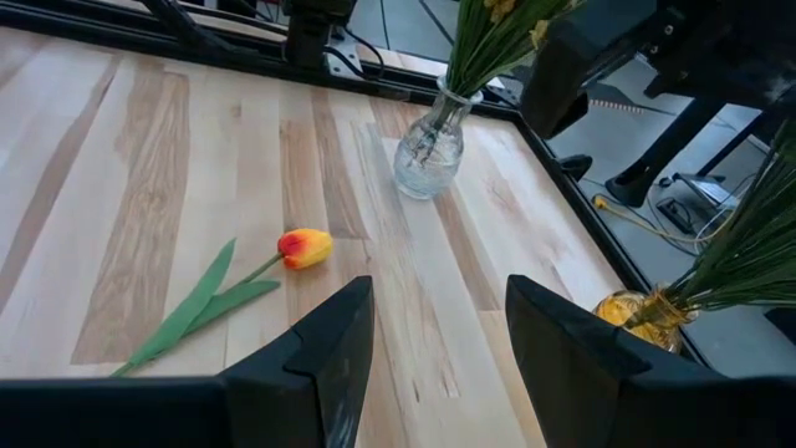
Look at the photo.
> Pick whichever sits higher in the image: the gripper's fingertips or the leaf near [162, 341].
the gripper's fingertips
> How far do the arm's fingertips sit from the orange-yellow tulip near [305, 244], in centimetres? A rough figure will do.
25
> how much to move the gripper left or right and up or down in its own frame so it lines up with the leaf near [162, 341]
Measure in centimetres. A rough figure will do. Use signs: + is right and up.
-18, -12
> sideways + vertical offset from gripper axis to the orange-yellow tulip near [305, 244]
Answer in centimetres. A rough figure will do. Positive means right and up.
-10, -8
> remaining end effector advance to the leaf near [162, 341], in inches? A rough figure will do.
5
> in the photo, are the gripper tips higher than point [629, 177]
no
